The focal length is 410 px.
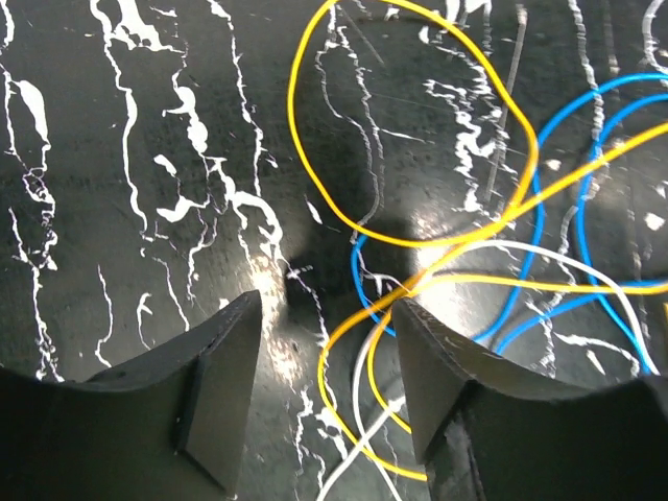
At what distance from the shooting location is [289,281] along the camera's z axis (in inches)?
7.15

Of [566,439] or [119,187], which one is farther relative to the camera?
[119,187]

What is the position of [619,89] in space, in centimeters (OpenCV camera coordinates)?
(11.5, -6.7, 16.3)

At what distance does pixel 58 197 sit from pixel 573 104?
227 mm

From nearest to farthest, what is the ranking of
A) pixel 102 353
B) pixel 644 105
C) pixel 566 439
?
pixel 566 439 → pixel 644 105 → pixel 102 353

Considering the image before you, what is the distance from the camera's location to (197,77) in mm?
173

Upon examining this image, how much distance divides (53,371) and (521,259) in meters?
0.224

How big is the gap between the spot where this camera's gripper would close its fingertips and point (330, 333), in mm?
38

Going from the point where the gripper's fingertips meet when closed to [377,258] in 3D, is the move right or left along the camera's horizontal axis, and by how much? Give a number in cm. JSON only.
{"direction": "right", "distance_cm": 2.0}

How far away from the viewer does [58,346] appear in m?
0.193

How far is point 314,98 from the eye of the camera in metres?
0.171

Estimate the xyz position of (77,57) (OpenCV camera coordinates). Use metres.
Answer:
(-0.112, -0.085, 0.175)

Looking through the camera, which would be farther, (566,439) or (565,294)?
(565,294)

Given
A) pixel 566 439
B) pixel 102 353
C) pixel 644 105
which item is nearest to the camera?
pixel 566 439

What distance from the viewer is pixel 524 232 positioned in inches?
6.78

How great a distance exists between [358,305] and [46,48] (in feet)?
0.579

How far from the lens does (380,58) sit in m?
0.167

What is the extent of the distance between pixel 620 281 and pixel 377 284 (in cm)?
10.4

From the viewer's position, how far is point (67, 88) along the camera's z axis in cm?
17.7

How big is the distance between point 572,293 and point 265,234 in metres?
0.136

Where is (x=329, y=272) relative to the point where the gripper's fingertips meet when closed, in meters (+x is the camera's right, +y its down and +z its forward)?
(-0.001, -0.011, 0.031)

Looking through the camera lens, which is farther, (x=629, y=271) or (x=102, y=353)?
(x=102, y=353)

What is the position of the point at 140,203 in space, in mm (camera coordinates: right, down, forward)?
(-87, -23, 181)

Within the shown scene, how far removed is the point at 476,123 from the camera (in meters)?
0.168

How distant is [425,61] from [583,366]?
0.488 feet

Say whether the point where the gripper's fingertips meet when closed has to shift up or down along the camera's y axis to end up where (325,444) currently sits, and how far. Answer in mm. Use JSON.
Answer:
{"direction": "down", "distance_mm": 70}

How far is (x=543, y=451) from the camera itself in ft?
0.177
